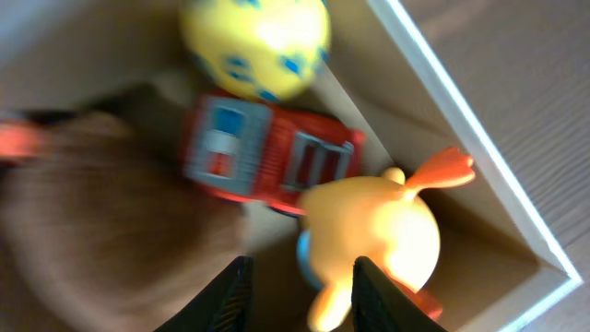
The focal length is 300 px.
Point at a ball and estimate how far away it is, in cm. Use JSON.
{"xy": [256, 41], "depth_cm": 11.6}
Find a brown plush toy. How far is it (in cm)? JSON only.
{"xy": [123, 240], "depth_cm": 12.3}
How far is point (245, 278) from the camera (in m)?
0.09
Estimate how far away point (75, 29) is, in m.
0.11
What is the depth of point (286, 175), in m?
0.14
